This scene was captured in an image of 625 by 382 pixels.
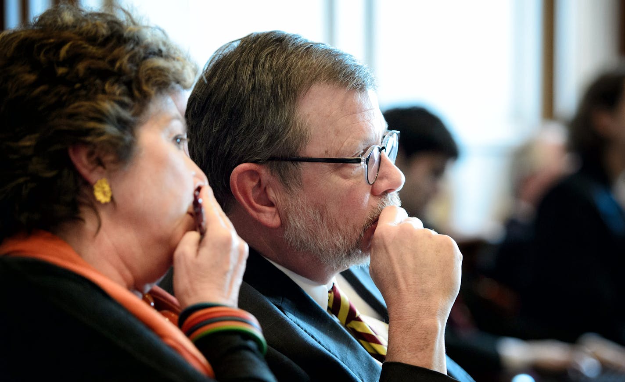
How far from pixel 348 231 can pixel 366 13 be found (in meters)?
6.52

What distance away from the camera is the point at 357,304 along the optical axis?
353 centimetres

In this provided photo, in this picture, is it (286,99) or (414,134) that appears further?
(414,134)

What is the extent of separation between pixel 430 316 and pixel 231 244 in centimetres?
61

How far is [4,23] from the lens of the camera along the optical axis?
477 centimetres

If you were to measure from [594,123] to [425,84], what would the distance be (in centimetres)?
333

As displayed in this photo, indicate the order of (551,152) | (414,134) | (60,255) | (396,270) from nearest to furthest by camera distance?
(60,255)
(396,270)
(414,134)
(551,152)

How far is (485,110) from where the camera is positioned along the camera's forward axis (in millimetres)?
11391

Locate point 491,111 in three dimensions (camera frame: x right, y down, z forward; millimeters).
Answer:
(1593, -712, 11516)

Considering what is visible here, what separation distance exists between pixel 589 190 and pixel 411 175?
5.00 ft

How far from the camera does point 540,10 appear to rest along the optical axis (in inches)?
478

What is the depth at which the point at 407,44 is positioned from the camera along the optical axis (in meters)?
10.1

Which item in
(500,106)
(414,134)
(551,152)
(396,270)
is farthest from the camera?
(500,106)

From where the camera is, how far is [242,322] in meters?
1.95

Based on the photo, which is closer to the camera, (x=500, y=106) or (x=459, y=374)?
(x=459, y=374)

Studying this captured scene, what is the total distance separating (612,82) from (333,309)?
179 inches

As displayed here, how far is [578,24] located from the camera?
12.5 meters

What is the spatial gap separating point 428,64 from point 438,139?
5.09 meters

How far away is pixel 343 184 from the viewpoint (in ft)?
9.71

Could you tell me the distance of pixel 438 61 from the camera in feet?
34.6

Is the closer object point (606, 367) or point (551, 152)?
point (606, 367)

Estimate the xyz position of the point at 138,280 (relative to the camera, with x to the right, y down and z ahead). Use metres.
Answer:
(-0.29, 0.15, 2.18)

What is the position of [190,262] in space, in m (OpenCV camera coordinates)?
(-0.19, 0.11, 2.07)
